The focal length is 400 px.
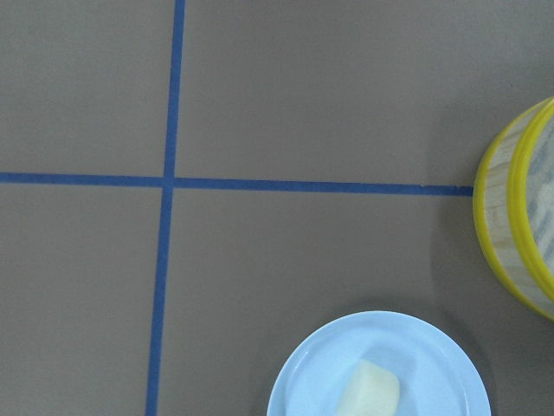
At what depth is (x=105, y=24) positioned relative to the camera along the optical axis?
1.264 ft

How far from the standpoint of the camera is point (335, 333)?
346 millimetres

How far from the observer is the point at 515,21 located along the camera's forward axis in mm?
390

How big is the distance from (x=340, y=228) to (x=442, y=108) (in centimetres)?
15.0

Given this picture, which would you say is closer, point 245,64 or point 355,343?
point 355,343

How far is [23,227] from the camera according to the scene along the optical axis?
364 mm

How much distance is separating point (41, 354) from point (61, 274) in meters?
0.07

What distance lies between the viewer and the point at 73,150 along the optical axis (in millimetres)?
372

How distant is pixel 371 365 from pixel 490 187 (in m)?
0.18

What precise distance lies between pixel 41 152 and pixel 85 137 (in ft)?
0.14

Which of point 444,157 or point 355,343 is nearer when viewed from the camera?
point 355,343

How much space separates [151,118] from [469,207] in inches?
12.03

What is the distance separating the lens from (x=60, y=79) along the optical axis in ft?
1.24

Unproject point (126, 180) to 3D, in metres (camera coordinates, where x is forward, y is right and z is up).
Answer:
(0.369, -0.138, 0.027)

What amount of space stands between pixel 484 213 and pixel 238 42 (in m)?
0.27

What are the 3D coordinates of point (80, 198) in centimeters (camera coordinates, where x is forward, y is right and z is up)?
(36.7, -18.0, 1.0)

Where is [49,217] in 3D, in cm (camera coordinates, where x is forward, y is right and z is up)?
(36.5, -20.7, -0.7)

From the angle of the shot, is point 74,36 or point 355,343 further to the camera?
point 74,36

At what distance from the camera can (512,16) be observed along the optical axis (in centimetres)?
39.0

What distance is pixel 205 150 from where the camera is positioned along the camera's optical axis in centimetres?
37.3

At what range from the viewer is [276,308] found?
35.8cm
